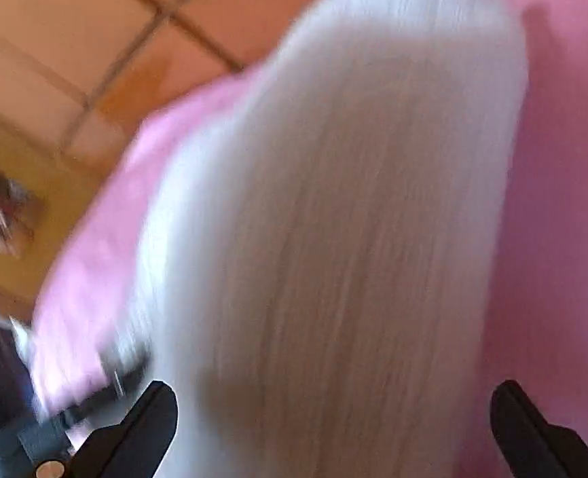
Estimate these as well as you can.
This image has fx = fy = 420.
**Question:** Point x=576, y=232 and point x=266, y=7: which one is nearer to the camera?
**Answer:** I'd say point x=576, y=232.

**Question:** Estimate depth: point x=96, y=20. In inches, please.
**Answer:** The depth is 21.5 inches.

**Question:** How much more distant than point x=159, y=443 is point x=108, y=153, in inches?
**Answer:** Depth difference is 34.0 inches.

**Question:** Find the distance between point x=500, y=322 and the camera. In inches, please.
**Answer:** That's 5.6 inches.

**Question:** How far is point x=576, y=232 away from point x=96, y=20, in inches?
**Answer:** Roughly 27.1 inches.

**Question:** Quick one: depth of point x=565, y=274, in inches?
**Answer:** Depth: 5.1 inches.

